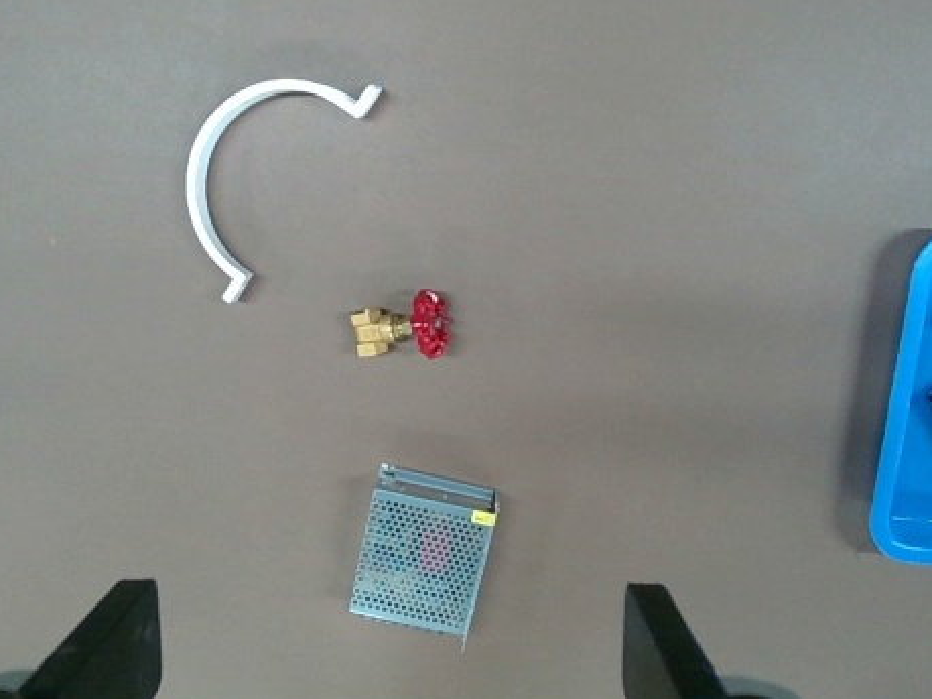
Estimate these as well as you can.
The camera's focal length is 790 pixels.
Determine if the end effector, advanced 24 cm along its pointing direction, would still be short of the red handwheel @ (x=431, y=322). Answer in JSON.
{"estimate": true}

